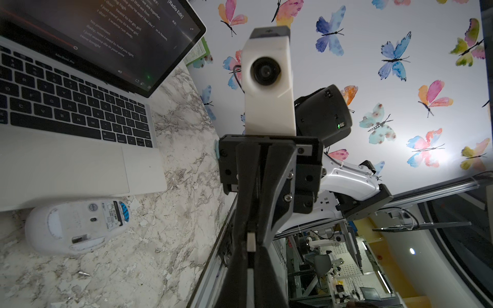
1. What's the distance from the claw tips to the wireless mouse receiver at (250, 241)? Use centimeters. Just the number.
1.1
